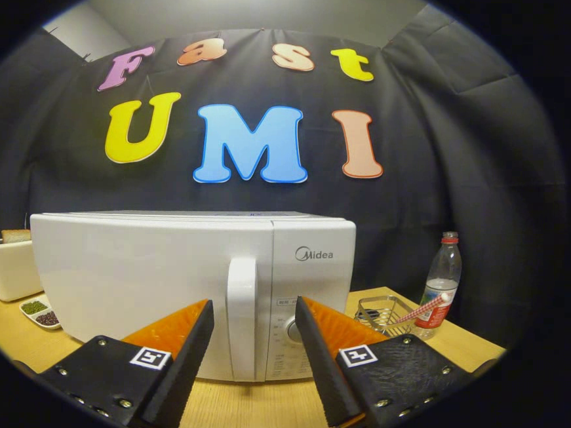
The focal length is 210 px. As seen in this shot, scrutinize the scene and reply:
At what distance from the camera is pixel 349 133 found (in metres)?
0.686

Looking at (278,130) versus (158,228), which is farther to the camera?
(278,130)

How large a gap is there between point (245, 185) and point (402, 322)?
542 mm

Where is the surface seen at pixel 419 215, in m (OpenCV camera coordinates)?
(0.512, 0.007, 0.700)

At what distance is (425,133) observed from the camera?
0.696 m

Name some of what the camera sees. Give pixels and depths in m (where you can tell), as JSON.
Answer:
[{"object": "knob", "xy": [293, 330]}, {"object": "tall white handle", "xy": [242, 319]}, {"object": "striped straw", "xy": [423, 309], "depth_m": 0.205}, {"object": "wooden table", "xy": [250, 411]}, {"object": "plastic bottle", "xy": [441, 280]}, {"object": "toaster", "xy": [8, 267]}]

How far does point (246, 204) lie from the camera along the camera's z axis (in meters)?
0.606

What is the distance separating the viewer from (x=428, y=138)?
705 millimetres

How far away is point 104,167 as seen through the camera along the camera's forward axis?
1.716 ft

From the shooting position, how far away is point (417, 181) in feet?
2.334

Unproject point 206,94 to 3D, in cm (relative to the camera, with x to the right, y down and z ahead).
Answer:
(-25.9, -48.8, 60.6)

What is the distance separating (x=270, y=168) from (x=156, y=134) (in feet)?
1.323

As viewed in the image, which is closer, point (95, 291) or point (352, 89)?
point (95, 291)

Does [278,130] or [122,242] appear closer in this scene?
[122,242]

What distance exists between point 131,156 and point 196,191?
281 mm

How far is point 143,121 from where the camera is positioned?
56.0cm

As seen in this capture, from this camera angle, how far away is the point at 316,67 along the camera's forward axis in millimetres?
699

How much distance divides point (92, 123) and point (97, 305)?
33.55 inches
